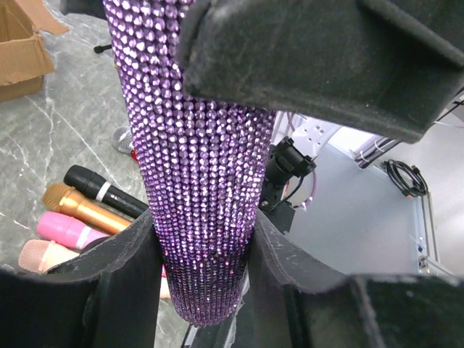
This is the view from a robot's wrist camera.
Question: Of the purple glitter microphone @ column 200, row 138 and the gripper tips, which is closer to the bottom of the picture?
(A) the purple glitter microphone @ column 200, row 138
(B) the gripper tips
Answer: B

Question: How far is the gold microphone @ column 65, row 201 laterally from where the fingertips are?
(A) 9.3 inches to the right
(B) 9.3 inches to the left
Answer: B

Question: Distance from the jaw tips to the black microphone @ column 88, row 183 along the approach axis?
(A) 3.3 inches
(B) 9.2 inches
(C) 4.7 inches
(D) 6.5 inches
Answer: B

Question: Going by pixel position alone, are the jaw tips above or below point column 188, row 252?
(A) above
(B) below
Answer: A

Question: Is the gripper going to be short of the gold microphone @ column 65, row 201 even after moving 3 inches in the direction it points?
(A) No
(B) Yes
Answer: B

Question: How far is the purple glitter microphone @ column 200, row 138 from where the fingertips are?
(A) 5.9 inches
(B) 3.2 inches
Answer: B

